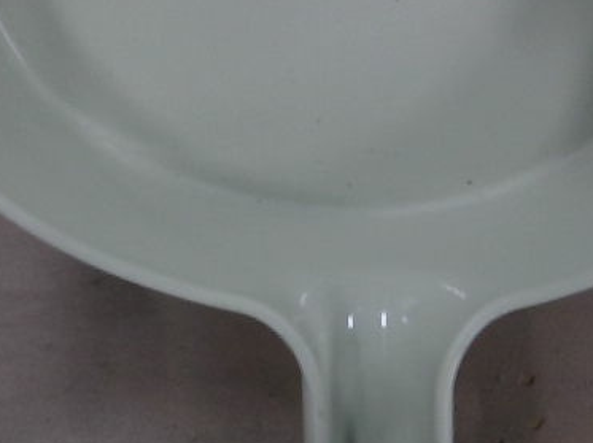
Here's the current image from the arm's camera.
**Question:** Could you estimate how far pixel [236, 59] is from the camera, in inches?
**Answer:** That's 7.9 in.

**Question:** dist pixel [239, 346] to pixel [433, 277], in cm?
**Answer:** Roughly 7.8 cm in a straight line.

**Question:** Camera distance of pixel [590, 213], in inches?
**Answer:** It's roughly 6.6 in from the lens.

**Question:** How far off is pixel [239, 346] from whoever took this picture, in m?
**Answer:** About 0.215 m from the camera.

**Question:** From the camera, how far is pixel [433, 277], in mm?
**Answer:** Somewhere near 157 mm.

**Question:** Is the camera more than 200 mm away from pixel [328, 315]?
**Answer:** No

